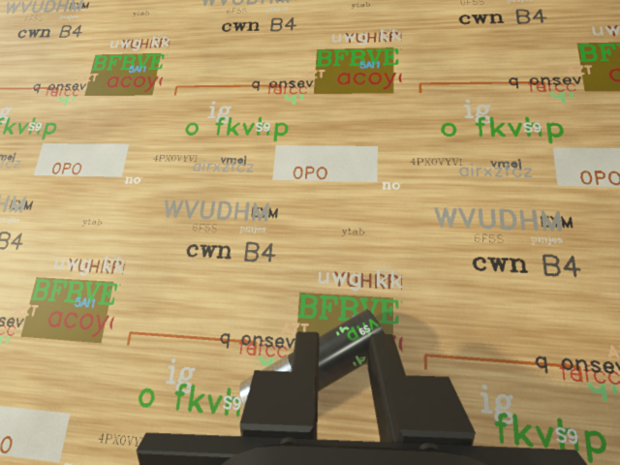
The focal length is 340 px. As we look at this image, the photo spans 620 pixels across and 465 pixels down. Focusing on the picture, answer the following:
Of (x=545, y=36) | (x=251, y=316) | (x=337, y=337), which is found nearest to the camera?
(x=337, y=337)

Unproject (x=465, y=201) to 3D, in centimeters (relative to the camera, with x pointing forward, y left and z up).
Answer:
(18.2, -8.4, 1.7)

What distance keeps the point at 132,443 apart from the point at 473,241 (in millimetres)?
201

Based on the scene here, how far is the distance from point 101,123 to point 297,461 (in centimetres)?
23.1

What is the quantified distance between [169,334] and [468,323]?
0.507 feet

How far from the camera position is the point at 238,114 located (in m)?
0.210

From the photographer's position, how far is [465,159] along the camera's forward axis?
188mm

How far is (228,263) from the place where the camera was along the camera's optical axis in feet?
0.611

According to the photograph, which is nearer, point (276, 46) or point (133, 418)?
point (133, 418)

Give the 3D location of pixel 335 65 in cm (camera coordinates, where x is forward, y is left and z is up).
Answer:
(21.2, -1.6, 10.5)

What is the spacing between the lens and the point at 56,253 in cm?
19.8

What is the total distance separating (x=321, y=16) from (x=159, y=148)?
5.37 inches

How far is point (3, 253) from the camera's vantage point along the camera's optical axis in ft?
0.661

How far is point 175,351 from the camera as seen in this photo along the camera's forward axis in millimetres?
177

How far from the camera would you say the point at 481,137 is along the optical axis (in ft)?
0.623

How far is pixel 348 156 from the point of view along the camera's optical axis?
19.5cm

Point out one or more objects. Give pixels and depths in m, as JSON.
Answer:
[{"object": "battery", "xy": [334, 351], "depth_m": 0.149}]
